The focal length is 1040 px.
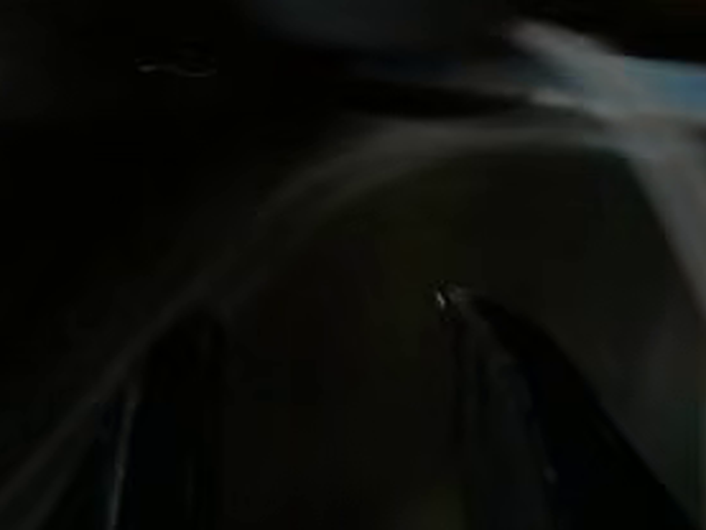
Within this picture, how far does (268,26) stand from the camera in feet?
1.164

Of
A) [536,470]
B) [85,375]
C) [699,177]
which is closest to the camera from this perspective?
[536,470]

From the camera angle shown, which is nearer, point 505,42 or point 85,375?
point 85,375

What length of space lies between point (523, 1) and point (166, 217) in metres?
0.139

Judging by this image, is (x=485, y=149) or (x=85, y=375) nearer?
(x=85, y=375)

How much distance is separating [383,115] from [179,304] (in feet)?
0.353

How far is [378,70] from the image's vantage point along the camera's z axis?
0.355m

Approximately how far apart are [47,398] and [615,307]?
0.183 m

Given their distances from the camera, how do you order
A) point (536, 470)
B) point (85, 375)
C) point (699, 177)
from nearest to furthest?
point (536, 470) < point (85, 375) < point (699, 177)

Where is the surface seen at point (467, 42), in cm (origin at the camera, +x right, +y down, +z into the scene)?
(3.7, -7.4, 33.9)

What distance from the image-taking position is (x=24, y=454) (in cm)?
23.6

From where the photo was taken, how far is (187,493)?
77 millimetres

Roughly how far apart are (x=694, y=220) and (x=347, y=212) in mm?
104

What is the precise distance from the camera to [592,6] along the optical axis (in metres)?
0.342

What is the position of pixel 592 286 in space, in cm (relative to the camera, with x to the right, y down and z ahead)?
(7.5, 0.6, 33.8)

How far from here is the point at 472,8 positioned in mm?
331

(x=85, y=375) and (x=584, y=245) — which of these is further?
(x=584, y=245)

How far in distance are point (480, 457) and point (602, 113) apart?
0.817 feet

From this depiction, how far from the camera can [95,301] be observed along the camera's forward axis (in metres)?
0.262

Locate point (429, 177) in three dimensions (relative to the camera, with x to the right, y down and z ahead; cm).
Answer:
(2.4, -2.9, 33.8)

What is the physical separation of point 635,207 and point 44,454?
0.628 feet

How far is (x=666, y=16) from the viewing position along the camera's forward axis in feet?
1.105

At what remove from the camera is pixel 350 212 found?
0.334 m
